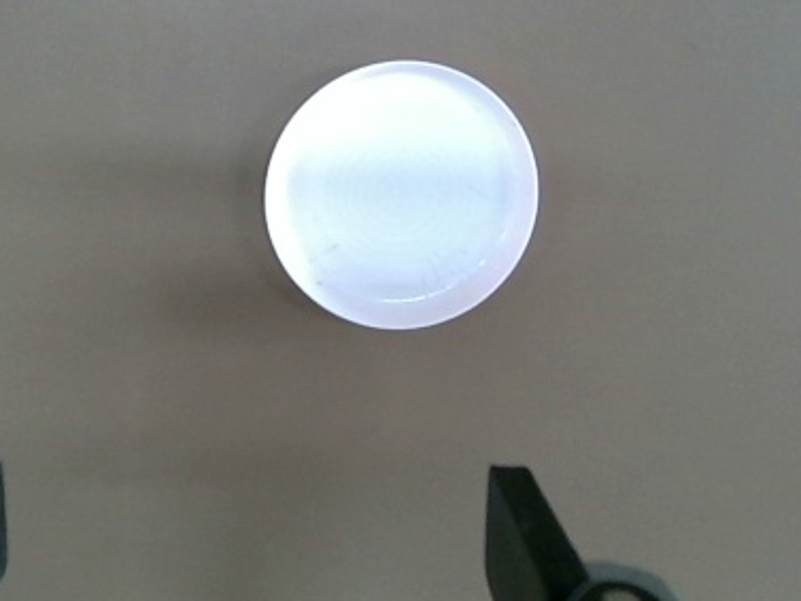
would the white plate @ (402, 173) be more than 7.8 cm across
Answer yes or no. yes
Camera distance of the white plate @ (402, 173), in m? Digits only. 0.56
